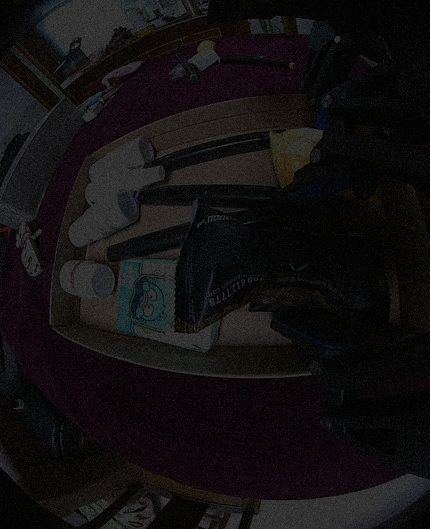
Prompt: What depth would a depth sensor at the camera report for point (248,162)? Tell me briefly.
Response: Maybe 157 millimeters.

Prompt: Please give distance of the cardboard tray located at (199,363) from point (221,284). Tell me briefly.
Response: The distance is about 50 millimeters.

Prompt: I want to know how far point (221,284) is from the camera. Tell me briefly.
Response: I'd say 90 millimeters.

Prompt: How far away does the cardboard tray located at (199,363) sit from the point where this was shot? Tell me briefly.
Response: That's 103 millimeters.

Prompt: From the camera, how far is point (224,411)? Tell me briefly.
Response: About 113 millimeters from the camera.

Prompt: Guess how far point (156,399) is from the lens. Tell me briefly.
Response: It's roughly 125 millimeters from the lens.

